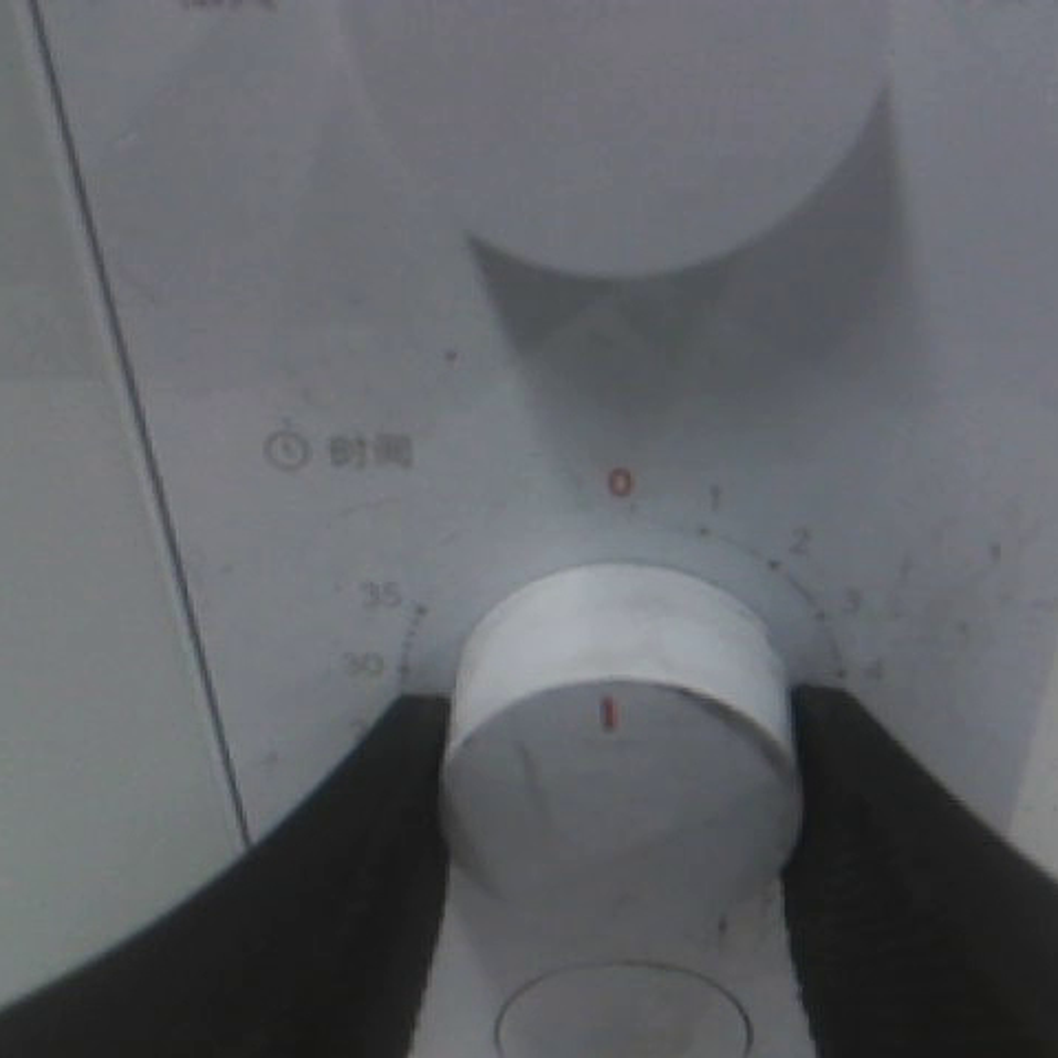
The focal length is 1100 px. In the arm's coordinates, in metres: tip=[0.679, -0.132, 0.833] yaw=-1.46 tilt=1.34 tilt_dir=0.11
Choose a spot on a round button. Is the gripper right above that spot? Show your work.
Round button: pixel (624, 1026)
Going straight down, the gripper lands at: (615, 776)
Error right in the image ≈ 0.003 m
Error up in the image ≈ 0.003 m
Image right, in the arm's axes = (cos(yaw), sin(yaw)) = (cos(-1.46), sin(-1.46)) = (0.111, -0.994)
Image up, in the arm's axes = (-sin(yaw), cos(yaw)) = (0.994, 0.111)
Move = error right · image right + error up · image up = 0.003 · (0.111, -0.994) + 0.003 · (0.994, 0.111) = (0.003, -0.003) m
Goal = tip + move = (0.679, -0.132) + (0.003, -0.003) = (0.682, -0.135) m
Length of the move = √(0.003² + (-0.003)²) = 0.004 m
Lined up (within 0.02 m)? 0.004 < 0.02, so yes
